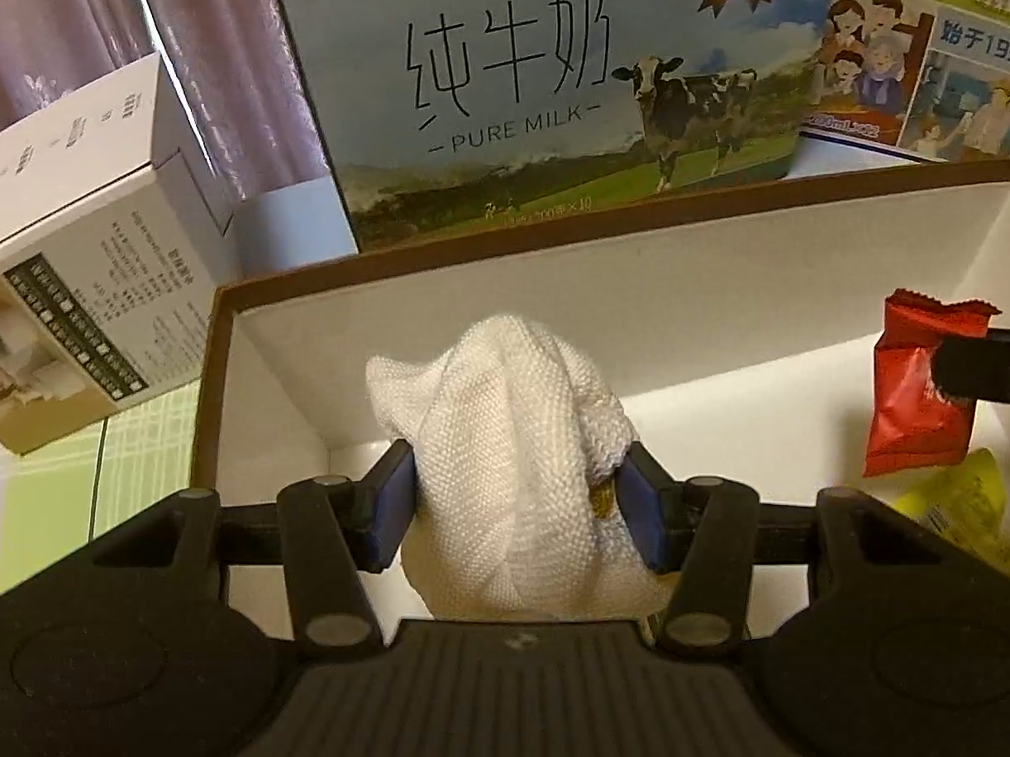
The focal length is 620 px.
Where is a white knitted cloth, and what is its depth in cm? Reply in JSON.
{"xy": [511, 422], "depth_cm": 13.3}
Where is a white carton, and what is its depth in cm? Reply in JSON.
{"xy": [65, 259], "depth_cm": 21.6}
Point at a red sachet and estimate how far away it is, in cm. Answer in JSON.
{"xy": [919, 426], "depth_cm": 17.5}
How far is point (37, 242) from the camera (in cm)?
20.4
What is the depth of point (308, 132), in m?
1.26
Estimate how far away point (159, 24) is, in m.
0.94
